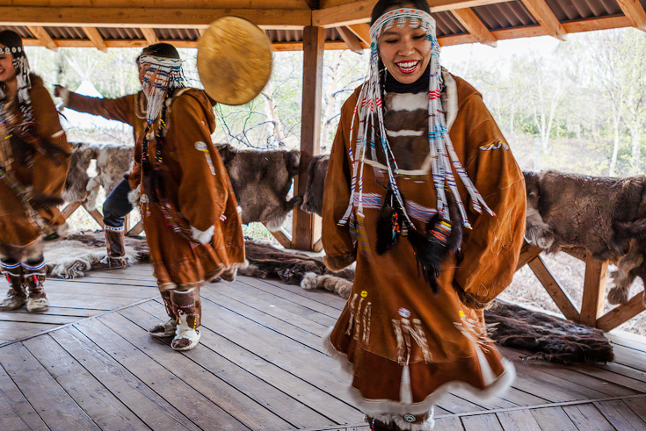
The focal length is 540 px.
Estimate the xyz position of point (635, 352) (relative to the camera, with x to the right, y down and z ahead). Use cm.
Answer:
(180, 79, 325)

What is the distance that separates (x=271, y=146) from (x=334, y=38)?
644 cm

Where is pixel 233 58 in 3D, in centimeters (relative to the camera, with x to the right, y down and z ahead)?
(-44, -77, 260)

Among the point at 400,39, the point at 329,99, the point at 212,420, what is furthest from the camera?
the point at 329,99

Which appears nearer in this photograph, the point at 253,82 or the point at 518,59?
the point at 253,82

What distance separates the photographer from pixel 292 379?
2.64m

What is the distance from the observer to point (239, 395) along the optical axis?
2450 millimetres

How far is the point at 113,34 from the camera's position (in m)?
6.27

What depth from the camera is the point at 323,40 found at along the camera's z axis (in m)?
4.92

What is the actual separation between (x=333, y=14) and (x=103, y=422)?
372cm

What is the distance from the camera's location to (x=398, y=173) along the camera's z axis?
5.62 feet

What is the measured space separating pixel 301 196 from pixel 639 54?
12124 millimetres

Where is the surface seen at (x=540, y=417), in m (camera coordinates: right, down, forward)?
(0.92, 0.86, 2.38)

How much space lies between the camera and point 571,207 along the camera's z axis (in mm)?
3321

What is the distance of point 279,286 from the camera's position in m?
4.25

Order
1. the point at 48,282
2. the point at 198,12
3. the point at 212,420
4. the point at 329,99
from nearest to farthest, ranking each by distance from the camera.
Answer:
the point at 212,420 → the point at 48,282 → the point at 198,12 → the point at 329,99

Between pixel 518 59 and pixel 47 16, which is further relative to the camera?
pixel 518 59

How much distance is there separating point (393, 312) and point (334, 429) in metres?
0.76

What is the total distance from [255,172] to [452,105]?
10.9 feet

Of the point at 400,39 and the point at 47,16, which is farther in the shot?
the point at 47,16

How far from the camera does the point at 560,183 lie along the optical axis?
3.37 meters

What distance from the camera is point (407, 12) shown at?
1.62m

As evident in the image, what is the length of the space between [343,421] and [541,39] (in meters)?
17.2
